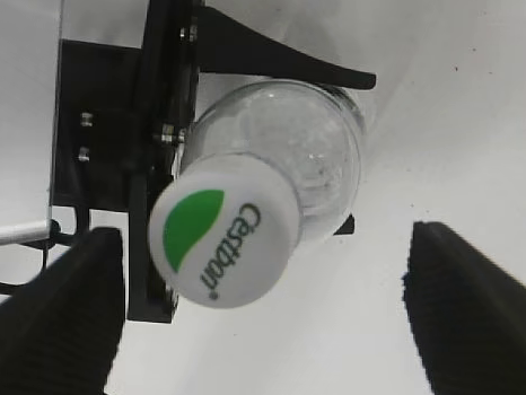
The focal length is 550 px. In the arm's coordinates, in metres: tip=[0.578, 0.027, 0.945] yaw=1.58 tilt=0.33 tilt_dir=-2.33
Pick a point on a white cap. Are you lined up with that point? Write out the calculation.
White cap: at (226, 228)
Where the gripper would land: (267, 267)
Offset right in the picture ≈ -0.008 m
Offset up in the picture ≈ 0.010 m
Picture right, in the arm's axes = (cos(yaw), sin(yaw)) = (cos(1.58), sin(1.58)) = (-0.009, 1.000)
Picture up, in the arm's axes = (-sin(yaw), cos(yaw)) = (-1.000, -0.009)
Move = offset right · picture right + offset up · picture up = -0.008 · (-0.009, 1.000) + 0.010 · (-1.000, -0.009) = (-0.010, -0.008) m
Target = tip + move = (0.578, 0.027) + (-0.010, -0.008) = (0.568, 0.019) m
Length of the move = √((-0.010)² + (-0.008)²) = 0.013 m
Lined up (within 0.02 m)? 0.013 < 0.02, so yes
